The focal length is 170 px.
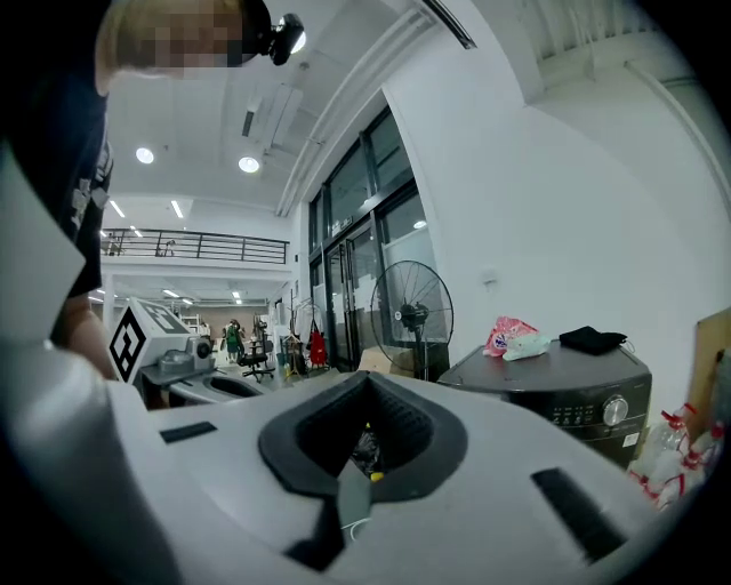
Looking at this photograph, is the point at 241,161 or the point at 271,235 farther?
the point at 271,235

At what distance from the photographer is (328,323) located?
321.6cm

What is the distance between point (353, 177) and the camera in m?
2.922

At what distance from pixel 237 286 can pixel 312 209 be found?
124.69 inches

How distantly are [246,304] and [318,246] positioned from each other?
318.1 cm

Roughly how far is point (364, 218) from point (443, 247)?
1569 millimetres

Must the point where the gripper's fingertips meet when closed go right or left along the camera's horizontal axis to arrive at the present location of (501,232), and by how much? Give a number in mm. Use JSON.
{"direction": "right", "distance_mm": 898}

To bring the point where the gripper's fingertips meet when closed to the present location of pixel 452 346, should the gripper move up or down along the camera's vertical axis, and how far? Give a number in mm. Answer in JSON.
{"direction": "down", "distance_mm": 389}

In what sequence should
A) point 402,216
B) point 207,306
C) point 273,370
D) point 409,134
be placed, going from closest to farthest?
point 409,134 → point 402,216 → point 273,370 → point 207,306

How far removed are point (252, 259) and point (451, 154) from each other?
15.560 feet

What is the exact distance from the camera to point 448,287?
4.107ft

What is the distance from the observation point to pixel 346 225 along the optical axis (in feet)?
9.070

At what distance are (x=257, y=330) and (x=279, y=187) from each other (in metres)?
3.921

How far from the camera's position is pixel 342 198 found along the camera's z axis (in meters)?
3.219

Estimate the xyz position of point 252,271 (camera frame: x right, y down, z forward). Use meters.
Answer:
(-3.002, -0.463, 4.058)

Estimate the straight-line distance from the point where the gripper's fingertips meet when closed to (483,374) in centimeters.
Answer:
56.4

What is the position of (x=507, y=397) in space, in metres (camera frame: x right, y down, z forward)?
(0.355, 0.273, 0.321)

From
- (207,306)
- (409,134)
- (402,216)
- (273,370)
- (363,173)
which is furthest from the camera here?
(207,306)

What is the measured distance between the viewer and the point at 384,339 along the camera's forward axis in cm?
218.9

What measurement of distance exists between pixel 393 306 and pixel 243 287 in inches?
187.19

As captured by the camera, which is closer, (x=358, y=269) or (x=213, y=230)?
(x=358, y=269)

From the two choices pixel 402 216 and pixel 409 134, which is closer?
pixel 409 134

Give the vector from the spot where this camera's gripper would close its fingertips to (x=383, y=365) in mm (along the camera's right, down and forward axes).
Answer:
(161, 671, 1449)

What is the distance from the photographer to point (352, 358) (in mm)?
2620

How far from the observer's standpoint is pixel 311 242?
160.28 inches

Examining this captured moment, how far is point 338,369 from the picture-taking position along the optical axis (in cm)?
303.6

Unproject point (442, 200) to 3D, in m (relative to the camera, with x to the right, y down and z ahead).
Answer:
(0.625, -0.731, 1.270)
